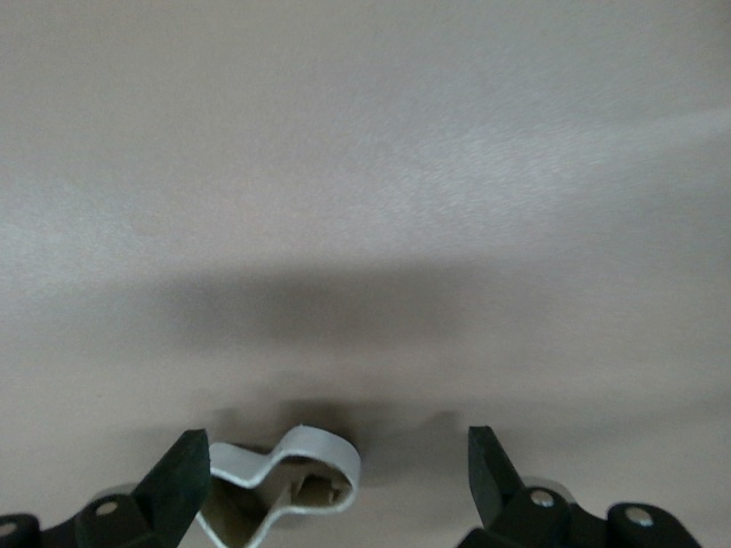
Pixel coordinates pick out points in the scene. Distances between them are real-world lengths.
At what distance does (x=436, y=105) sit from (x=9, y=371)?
7.72 inches

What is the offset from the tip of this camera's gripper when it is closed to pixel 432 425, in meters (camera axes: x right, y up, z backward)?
(0.035, 0.003, -0.003)

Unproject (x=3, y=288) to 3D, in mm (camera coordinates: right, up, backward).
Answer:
(-144, -5, -173)

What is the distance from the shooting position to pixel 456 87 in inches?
6.11

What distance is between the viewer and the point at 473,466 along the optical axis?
141mm

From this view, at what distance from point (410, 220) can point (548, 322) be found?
0.205ft

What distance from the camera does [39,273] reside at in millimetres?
171

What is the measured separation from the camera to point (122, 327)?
0.17 meters

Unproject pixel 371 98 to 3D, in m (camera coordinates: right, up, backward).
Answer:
(0.001, 0.063, -0.157)

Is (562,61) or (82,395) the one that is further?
(82,395)

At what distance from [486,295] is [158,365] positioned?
0.13 meters

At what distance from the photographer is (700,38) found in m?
0.15

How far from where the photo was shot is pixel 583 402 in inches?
6.39

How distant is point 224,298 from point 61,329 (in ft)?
0.22

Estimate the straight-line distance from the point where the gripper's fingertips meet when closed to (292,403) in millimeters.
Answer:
22

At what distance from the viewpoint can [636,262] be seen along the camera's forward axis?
0.16 metres

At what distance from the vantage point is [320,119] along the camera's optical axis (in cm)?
15.9

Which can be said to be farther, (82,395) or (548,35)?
(82,395)

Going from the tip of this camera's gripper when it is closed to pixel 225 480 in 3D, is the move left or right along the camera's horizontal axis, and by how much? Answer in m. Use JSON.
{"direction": "left", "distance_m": 0.045}

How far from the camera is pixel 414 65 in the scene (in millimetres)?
155

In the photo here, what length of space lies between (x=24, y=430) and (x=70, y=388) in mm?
27

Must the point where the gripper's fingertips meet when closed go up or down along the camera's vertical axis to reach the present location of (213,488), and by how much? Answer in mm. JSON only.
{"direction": "down", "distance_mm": 22}

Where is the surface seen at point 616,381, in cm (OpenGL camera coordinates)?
(9.1, -3.9, -16.1)

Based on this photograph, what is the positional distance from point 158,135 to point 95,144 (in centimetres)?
2.5
